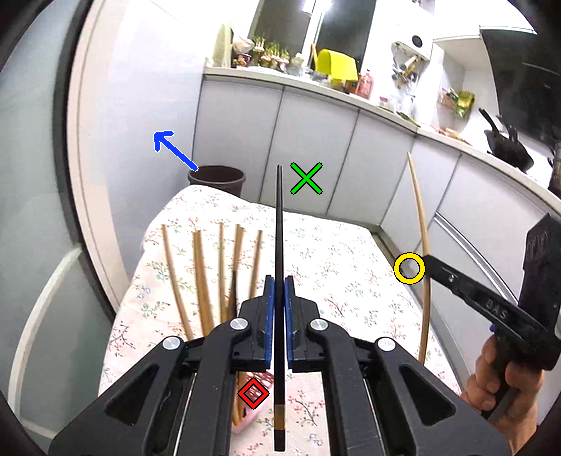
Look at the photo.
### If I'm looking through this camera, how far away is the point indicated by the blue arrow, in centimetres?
57.7 cm

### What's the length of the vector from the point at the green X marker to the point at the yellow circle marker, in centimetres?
75.2 cm

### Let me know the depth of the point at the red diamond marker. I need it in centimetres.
18.4 cm

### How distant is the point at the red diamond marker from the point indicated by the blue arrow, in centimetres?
73.4 cm

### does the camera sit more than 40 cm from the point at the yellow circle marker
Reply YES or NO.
YES

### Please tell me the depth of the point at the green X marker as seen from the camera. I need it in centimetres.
114.2 cm

